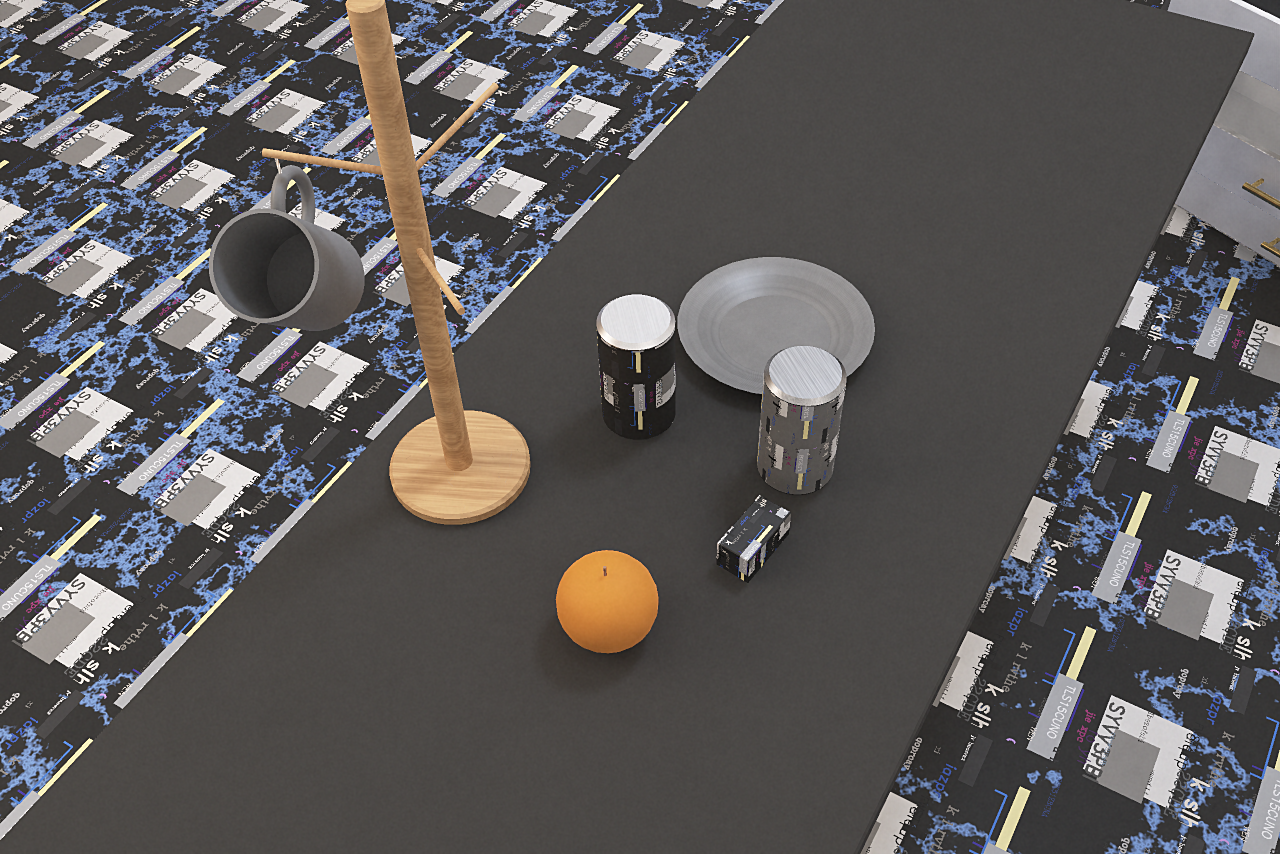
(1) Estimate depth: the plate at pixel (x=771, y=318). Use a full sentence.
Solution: The distance between the camera and the plate at pixel (x=771, y=318) comes out to 122.4 cm.
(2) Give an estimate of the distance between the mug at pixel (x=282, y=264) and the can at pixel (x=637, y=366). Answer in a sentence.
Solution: The 3D distance between the mug at pixel (x=282, y=264) and the can at pixel (x=637, y=366) comes to 29.3 cm.
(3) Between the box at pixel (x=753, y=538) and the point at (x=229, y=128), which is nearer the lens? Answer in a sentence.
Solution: Of the point at (x=229, y=128) and the box at pixel (x=753, y=538), the one in front from the camera's view is the box at pixel (x=753, y=538).
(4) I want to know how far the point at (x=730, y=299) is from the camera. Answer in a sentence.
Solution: In this image, the depth of the point at (x=730, y=299) is roughly 123.8 cm.
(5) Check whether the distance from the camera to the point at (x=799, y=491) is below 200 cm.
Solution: yep
